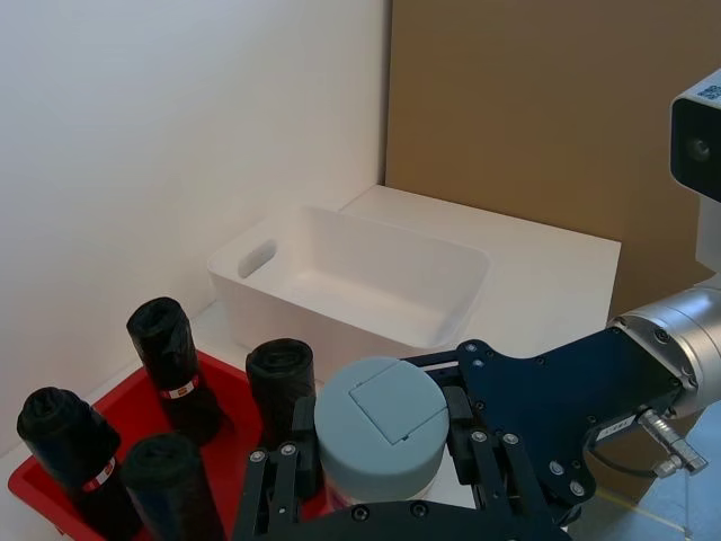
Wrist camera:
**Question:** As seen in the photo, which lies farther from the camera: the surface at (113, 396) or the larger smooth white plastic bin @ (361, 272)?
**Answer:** the larger smooth white plastic bin @ (361, 272)

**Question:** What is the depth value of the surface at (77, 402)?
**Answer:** 11.8 in

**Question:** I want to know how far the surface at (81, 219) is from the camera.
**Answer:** 17.2 in

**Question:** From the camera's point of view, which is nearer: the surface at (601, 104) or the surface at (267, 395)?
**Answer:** the surface at (267, 395)

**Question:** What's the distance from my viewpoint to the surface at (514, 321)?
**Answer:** 23.8 in

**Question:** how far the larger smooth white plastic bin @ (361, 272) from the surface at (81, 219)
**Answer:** 13.7 in

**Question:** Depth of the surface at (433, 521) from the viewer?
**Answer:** 4.9 in

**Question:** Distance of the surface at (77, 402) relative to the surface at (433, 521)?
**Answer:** 10.9 in

